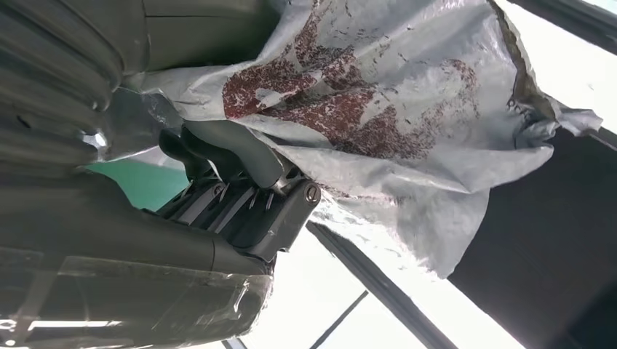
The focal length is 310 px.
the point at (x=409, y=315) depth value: 2.5 m
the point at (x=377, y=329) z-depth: 2.6 m
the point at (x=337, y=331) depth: 2.7 m
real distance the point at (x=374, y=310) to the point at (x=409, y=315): 0.3 m
